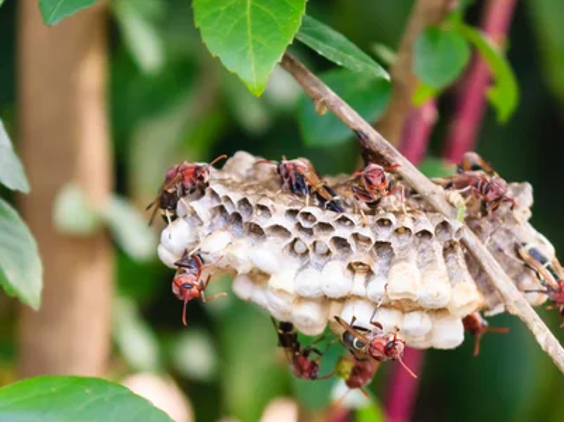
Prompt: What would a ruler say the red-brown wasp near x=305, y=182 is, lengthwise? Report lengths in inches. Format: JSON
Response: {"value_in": 0.8}

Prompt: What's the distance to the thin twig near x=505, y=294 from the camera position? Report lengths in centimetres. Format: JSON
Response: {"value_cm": 26.6}

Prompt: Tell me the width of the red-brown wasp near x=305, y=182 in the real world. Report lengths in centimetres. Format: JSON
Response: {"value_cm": 0.7}

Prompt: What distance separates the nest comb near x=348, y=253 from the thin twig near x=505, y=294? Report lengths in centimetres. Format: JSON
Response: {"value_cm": 3.3}

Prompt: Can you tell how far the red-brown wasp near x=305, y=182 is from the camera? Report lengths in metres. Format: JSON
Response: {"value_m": 0.285}

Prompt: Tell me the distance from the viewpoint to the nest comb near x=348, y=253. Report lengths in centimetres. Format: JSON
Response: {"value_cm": 27.7}

